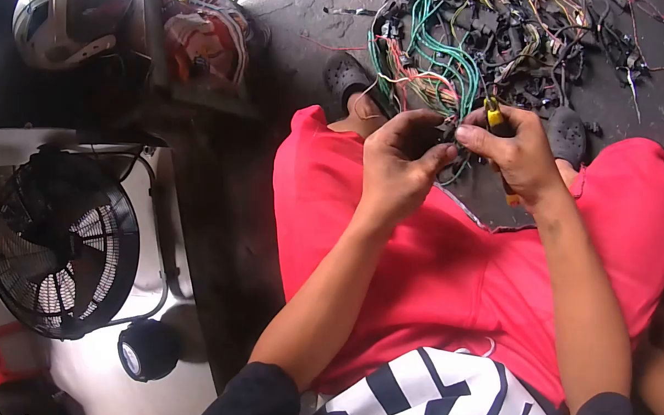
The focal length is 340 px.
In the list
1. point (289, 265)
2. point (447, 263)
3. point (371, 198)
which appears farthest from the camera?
point (289, 265)

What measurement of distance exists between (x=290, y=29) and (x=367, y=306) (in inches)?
35.02

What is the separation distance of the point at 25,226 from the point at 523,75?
4.920 ft

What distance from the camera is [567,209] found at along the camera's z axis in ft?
0.798

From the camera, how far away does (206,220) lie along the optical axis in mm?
1028

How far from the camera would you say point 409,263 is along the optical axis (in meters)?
0.372

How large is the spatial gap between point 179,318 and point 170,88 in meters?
0.791

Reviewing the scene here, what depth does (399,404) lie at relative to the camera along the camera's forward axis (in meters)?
0.318

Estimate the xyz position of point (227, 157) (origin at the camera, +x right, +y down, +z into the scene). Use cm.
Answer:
(-32.2, -15.9, 101.8)

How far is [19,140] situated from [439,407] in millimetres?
1123

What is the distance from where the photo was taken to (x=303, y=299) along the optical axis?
33.4cm

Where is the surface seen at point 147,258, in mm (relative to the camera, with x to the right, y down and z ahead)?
(-645, 177, 1066)

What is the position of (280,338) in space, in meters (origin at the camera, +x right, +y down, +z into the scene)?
(-0.050, 0.133, 0.327)

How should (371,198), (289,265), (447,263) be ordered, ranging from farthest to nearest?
(289,265), (447,263), (371,198)

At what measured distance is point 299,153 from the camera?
0.434 m

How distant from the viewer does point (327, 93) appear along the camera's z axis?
902mm

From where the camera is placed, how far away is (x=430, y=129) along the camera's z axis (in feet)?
1.062

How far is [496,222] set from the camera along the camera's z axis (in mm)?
801

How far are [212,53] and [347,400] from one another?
31.56 inches

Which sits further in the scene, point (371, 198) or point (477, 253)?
point (477, 253)

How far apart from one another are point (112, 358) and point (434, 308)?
1509 millimetres
